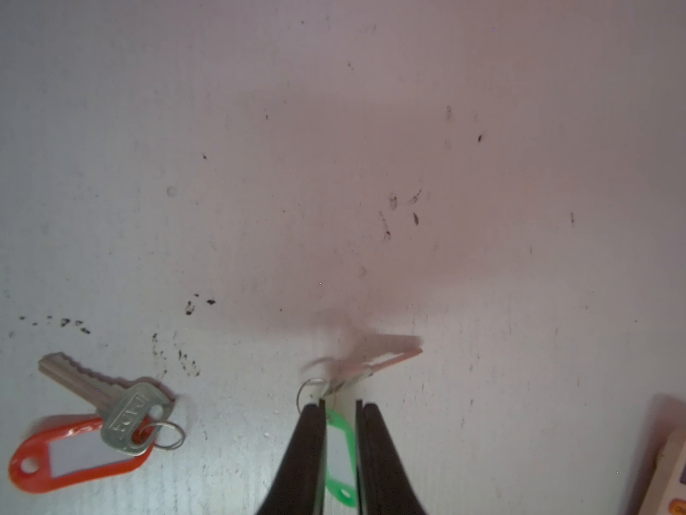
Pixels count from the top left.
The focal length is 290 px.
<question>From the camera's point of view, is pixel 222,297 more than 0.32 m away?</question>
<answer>no</answer>
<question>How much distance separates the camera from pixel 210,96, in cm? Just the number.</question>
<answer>12.7</answer>
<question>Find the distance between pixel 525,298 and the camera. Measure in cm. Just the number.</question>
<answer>15.8</answer>
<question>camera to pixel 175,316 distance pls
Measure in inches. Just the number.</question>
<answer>5.0</answer>
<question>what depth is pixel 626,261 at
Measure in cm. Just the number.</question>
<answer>17.0</answer>
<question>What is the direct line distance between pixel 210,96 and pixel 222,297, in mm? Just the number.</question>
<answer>83</answer>
